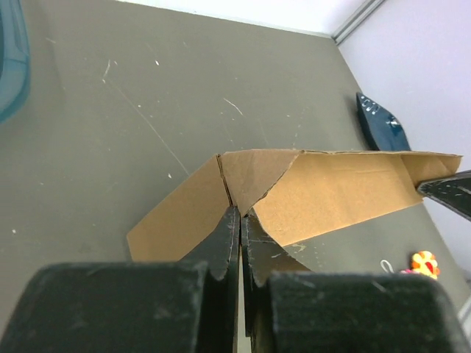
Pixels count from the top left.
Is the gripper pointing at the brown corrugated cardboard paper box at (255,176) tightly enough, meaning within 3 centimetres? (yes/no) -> yes
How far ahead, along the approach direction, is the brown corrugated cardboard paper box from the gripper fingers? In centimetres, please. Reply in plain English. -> 1.3 centimetres in the pointing direction.
